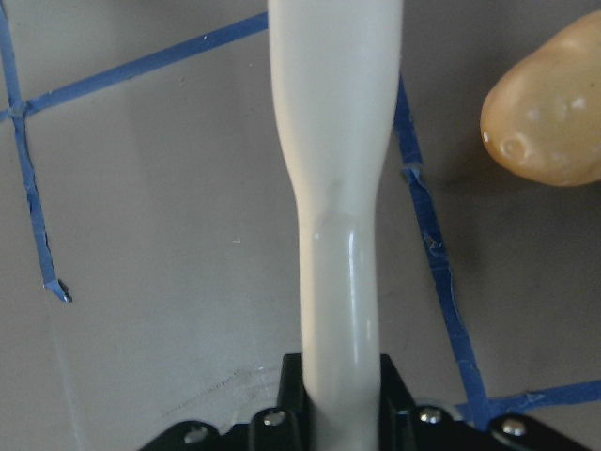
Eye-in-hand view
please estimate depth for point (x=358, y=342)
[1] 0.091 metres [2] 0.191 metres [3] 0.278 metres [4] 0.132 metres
[4] 0.132 metres

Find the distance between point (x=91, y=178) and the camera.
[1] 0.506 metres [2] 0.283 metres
[2] 0.283 metres

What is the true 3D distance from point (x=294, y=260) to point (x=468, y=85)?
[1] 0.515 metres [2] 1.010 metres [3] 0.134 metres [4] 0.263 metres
[3] 0.134 metres

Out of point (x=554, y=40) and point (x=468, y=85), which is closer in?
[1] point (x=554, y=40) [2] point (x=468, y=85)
[1] point (x=554, y=40)

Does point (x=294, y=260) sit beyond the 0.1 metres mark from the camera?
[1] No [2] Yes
[2] Yes

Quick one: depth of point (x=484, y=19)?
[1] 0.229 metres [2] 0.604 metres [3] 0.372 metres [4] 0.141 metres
[1] 0.229 metres

